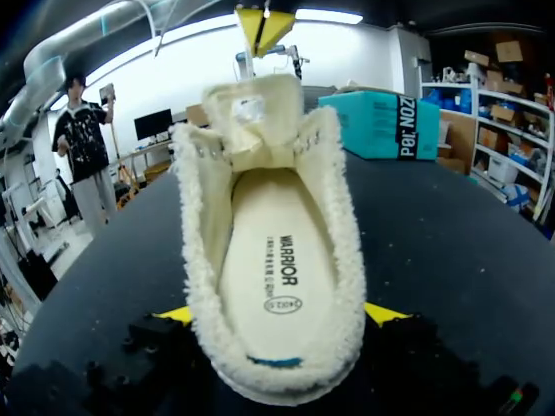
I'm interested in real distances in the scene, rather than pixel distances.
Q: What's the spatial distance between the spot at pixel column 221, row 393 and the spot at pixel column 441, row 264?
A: roughly 174 mm
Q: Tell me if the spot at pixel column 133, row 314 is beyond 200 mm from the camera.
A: no
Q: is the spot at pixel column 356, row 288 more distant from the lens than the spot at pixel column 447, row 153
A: no
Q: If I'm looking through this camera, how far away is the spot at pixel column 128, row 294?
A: roughly 127 mm
